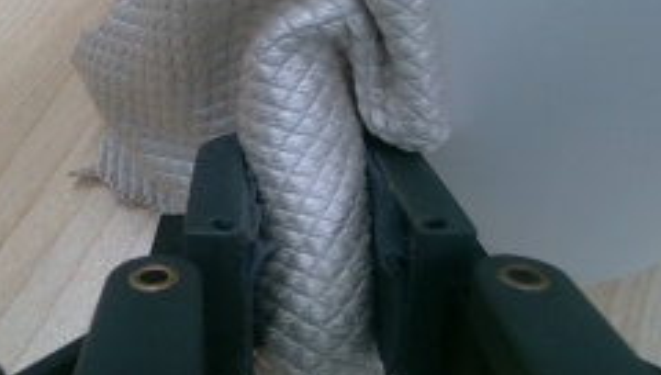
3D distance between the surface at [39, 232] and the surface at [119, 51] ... 6.0 centimeters
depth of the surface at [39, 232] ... 13.5 centimeters
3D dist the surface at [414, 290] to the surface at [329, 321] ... 1.4 centimeters
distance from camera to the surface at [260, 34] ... 8.4 centimeters
